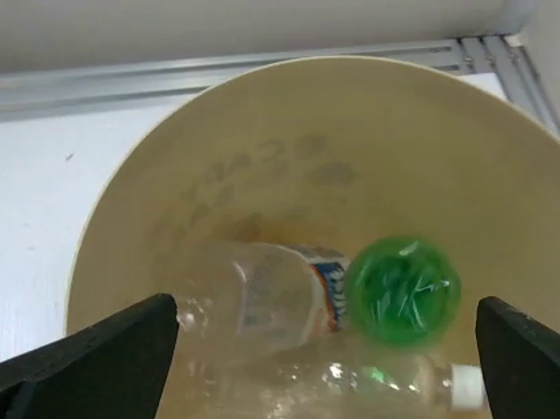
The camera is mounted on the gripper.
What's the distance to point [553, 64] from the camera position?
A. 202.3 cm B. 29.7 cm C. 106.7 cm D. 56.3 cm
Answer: D.
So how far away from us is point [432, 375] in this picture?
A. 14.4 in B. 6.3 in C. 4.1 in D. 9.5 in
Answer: A.
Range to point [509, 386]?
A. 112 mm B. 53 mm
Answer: A.
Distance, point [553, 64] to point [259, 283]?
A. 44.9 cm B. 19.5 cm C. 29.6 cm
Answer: A.
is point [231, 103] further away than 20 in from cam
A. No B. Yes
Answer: A.
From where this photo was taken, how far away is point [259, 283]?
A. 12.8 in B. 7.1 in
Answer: A.
